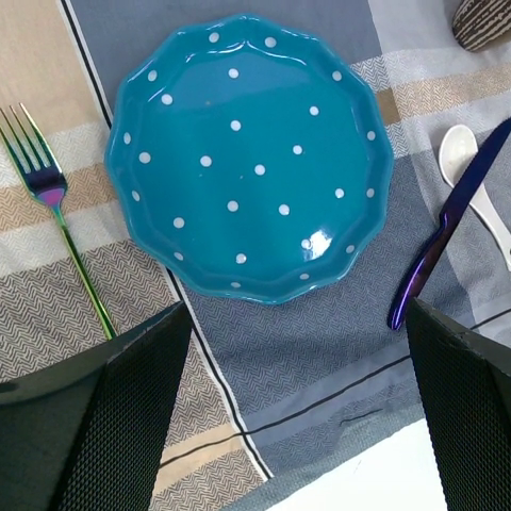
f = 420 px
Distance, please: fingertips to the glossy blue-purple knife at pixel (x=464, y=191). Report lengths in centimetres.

From the fingertips, the distance to the glossy blue-purple knife at pixel (x=464, y=191) comes to 25.9 centimetres.

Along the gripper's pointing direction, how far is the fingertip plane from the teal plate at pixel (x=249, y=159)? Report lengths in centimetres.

Looking down the gripper's axis, the fingertips are behind the teal plate at pixel (x=249, y=159) by 16.5 centimetres.

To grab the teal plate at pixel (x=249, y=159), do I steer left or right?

Relative to my fingers, the teal plate at pixel (x=249, y=159) is on my left.

